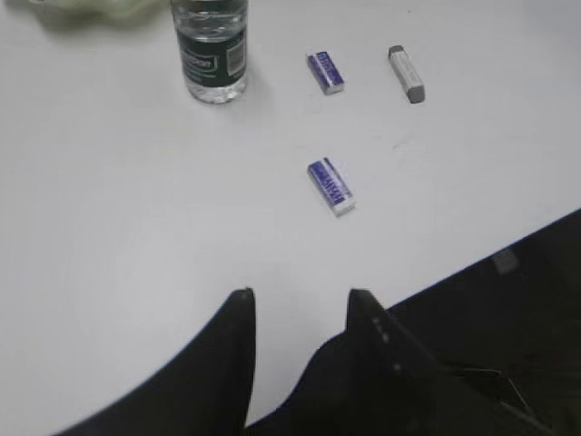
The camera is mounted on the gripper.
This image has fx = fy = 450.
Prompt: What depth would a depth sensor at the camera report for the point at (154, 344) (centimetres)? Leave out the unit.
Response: 31.7

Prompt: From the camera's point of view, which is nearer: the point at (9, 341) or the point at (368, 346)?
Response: point at (368, 346)

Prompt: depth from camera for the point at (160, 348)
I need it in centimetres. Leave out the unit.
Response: 31.6

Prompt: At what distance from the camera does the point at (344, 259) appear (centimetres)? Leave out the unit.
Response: 35.8

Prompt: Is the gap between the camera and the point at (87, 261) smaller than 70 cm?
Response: yes

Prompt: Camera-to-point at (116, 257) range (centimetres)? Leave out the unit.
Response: 34.2

